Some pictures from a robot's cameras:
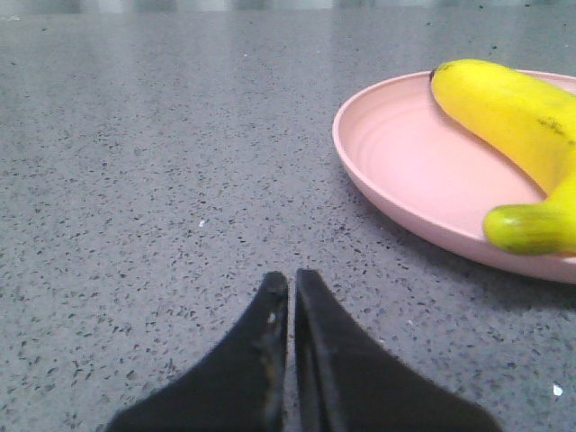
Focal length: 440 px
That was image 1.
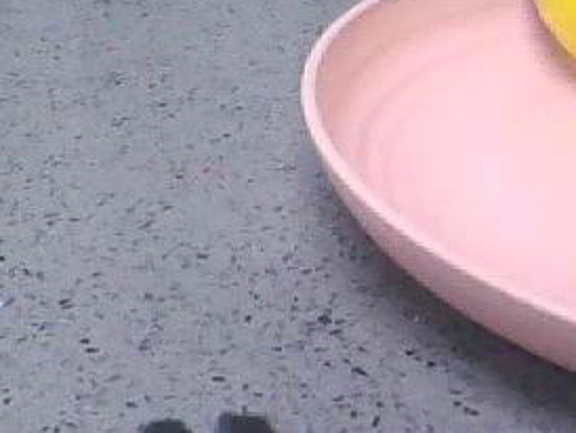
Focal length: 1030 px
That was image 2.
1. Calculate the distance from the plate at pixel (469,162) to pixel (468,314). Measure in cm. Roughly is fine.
7 cm
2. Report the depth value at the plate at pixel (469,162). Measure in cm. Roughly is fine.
27 cm
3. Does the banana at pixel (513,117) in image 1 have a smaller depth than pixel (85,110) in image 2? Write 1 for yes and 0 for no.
1
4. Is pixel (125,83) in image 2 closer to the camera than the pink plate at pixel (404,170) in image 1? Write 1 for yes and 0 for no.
0
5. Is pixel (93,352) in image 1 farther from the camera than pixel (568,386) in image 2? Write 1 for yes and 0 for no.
0
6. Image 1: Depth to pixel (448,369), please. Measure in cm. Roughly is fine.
15 cm
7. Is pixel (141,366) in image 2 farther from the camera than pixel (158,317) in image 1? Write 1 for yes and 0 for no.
1
